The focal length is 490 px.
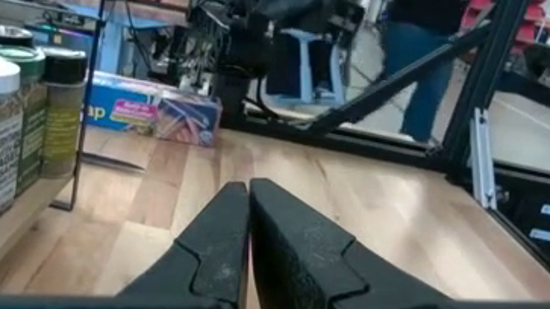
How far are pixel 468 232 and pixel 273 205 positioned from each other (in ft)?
1.937

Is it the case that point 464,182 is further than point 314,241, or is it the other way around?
point 464,182

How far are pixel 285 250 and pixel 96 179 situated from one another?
0.468 metres

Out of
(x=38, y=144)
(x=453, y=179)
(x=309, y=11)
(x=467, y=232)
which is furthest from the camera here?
(x=453, y=179)

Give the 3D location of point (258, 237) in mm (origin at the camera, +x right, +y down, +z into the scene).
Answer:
(-3, 15, 91)

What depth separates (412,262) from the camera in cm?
52.5

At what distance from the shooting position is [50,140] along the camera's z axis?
0.377m

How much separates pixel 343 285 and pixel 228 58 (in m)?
0.669

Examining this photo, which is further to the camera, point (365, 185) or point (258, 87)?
point (258, 87)

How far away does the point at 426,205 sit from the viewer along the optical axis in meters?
0.677

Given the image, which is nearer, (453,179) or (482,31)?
(482,31)

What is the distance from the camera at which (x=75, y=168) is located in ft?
1.399

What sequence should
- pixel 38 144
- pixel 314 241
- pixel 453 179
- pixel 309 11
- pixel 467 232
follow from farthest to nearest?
1. pixel 453 179
2. pixel 467 232
3. pixel 309 11
4. pixel 38 144
5. pixel 314 241

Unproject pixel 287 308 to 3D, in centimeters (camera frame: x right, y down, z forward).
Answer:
(0.1, 2.4, 7.9)

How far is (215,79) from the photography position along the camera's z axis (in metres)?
0.740

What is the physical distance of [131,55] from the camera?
250.1 cm

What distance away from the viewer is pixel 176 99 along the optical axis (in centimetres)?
64.9

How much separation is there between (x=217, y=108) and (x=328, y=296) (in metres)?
0.611

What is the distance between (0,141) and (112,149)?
289 mm

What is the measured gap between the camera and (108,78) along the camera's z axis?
0.662m

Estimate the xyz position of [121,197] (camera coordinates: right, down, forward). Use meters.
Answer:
(-0.156, 0.044, 0.486)

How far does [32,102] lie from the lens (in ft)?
1.103

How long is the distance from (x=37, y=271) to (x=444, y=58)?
61.8 cm
